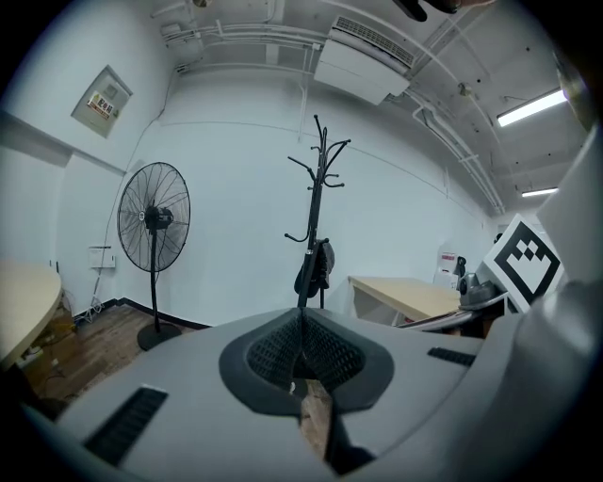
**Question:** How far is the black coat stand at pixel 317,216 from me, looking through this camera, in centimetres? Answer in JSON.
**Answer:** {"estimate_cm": 77.5}

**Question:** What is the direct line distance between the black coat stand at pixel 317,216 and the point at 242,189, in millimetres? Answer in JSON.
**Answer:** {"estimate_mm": 863}

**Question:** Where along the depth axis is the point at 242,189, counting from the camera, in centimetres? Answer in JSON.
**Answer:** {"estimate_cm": 124.8}

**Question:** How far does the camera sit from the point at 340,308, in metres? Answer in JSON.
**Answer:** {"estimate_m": 1.438}

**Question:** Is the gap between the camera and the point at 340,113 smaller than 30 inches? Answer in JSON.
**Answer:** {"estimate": false}

